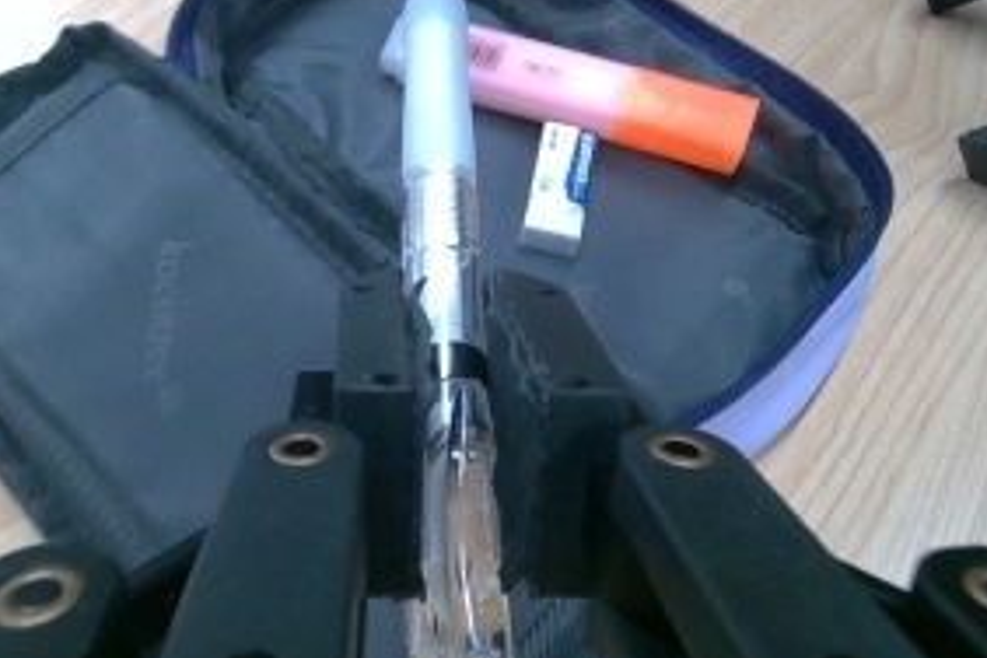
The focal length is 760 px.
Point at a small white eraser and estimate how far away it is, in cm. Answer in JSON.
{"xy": [551, 232], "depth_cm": 22.6}
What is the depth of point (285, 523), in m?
0.066
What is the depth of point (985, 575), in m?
0.061
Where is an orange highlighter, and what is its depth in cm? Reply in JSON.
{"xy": [663, 113], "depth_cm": 23.4}
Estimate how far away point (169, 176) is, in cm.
20.3
